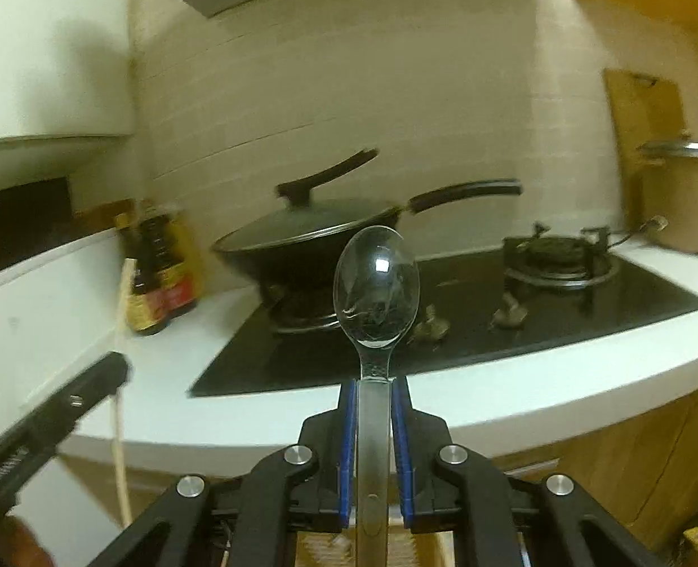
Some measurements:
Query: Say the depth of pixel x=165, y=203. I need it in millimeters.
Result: About 842 mm
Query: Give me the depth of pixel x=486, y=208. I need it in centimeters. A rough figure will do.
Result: About 78 cm
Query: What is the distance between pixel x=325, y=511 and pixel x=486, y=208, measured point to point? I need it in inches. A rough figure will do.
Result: About 32 in
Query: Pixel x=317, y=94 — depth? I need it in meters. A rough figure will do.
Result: About 0.73 m
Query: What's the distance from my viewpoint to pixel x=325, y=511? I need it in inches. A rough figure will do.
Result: About 2 in
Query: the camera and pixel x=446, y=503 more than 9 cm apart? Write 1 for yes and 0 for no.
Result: 0
